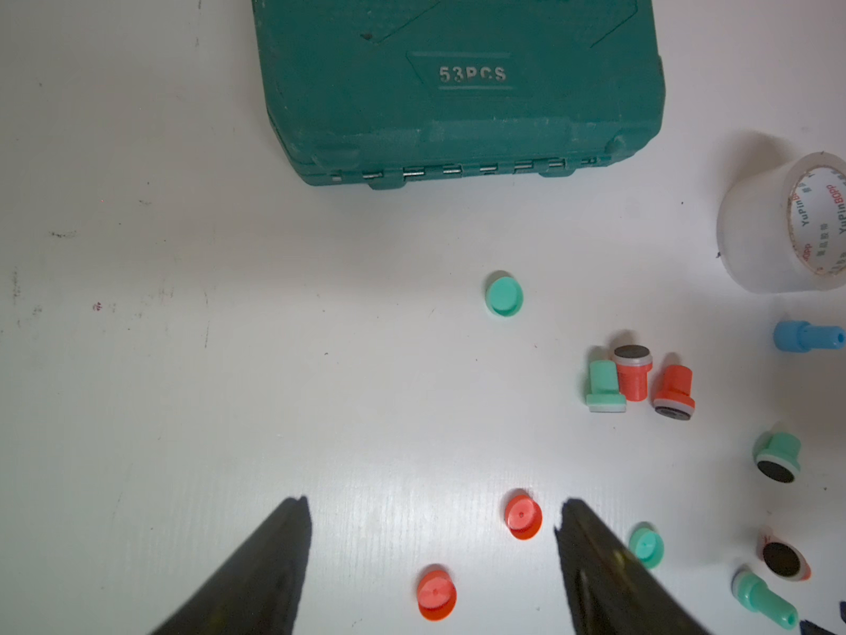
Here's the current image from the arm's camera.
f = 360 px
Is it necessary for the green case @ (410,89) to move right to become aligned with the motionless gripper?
yes
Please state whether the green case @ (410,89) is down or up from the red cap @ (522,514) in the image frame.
up
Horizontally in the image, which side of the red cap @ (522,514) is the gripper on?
left
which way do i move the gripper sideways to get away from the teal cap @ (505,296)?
left
